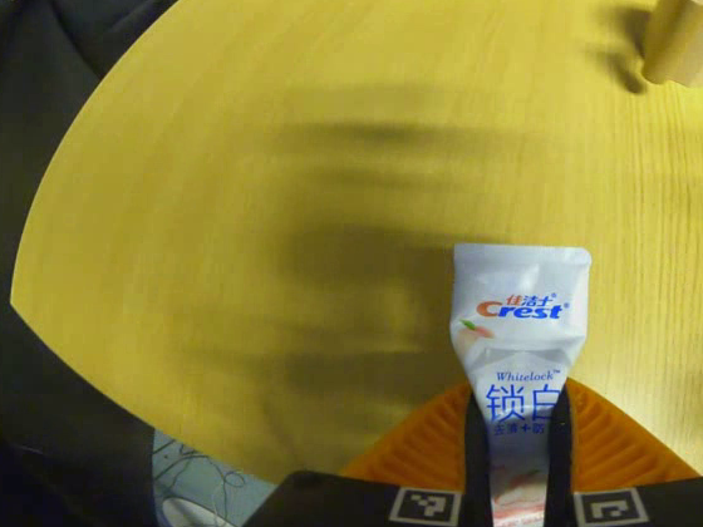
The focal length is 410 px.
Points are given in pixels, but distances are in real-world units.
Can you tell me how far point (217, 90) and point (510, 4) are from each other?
268 millimetres

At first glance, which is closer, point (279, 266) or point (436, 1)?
point (279, 266)

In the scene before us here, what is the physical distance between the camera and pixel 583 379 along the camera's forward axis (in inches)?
6.83

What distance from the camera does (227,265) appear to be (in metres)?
0.250

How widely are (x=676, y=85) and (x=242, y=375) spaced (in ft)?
1.231

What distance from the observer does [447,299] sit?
0.206 metres

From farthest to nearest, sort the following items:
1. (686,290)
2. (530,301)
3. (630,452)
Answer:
(686,290), (530,301), (630,452)

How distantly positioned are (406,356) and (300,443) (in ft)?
0.284

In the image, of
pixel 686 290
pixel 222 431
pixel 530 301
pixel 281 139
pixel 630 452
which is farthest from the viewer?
pixel 281 139

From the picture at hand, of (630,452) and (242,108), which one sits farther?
(242,108)

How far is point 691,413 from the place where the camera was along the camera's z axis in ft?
0.481

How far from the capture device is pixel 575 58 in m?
0.226

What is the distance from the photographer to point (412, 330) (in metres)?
0.207

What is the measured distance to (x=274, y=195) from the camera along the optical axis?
0.255 metres

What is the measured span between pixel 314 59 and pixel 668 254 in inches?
11.95

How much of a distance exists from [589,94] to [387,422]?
268 millimetres

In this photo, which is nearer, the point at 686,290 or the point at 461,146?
the point at 686,290

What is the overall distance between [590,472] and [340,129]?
250mm

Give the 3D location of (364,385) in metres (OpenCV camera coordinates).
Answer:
(0.002, 0.072, 0.206)

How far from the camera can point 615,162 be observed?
0.197 metres

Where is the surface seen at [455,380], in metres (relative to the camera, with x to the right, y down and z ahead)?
(0.048, 0.068, 0.193)

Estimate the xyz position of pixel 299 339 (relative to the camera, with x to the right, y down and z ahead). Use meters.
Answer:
(-0.032, 0.047, 0.223)

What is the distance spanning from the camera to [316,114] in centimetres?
26.7
